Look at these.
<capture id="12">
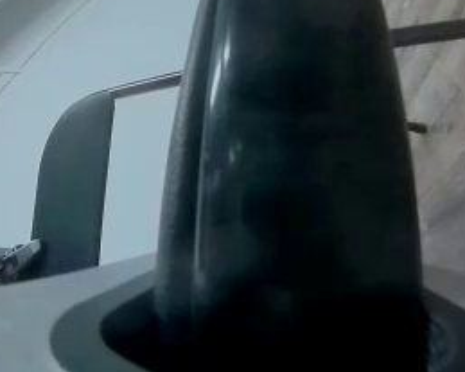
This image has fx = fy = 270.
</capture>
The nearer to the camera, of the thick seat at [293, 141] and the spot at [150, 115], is the thick seat at [293, 141].
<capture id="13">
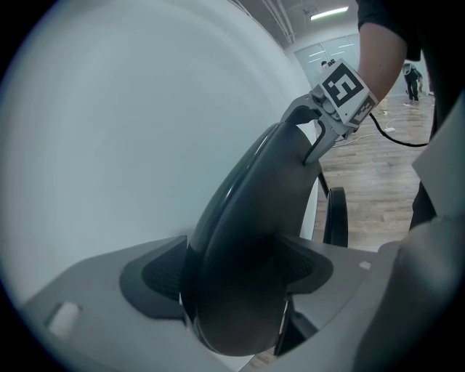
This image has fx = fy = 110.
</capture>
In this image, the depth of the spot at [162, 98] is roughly 10 cm.
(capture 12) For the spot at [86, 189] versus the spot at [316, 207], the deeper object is the spot at [86, 189].
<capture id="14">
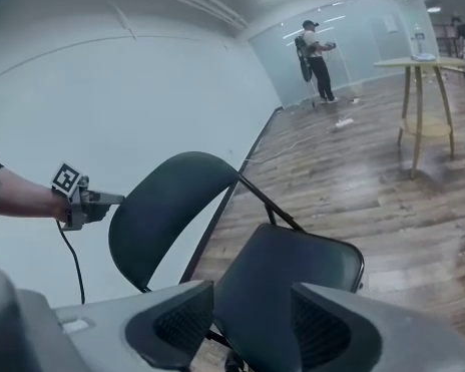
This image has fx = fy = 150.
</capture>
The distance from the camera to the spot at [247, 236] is 110 cm.
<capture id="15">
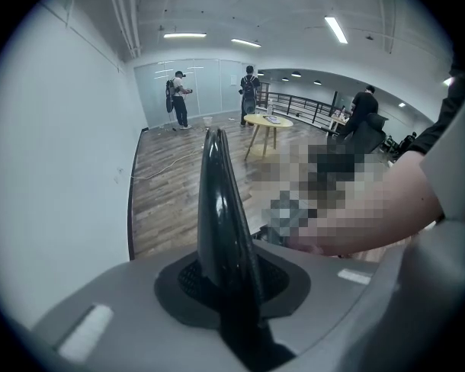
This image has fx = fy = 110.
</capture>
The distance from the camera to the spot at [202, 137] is 250 cm.
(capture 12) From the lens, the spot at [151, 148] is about 140 cm away.
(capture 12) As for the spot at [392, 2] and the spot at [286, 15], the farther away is the spot at [392, 2].
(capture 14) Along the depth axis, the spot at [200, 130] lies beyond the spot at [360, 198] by 89 cm.
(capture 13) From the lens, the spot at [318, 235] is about 70 cm away.
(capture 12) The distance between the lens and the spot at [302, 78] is 6 cm.
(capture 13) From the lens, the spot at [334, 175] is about 99 cm away.
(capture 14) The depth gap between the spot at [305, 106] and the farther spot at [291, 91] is 69 cm.
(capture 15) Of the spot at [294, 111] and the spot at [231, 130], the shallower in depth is the spot at [231, 130].
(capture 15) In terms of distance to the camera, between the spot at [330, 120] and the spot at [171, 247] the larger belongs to the spot at [330, 120].
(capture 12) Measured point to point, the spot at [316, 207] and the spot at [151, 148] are 143 cm apart.
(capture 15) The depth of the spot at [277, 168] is 167 cm.
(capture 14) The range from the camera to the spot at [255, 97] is 324 cm.
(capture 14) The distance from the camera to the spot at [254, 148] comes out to 257 cm.
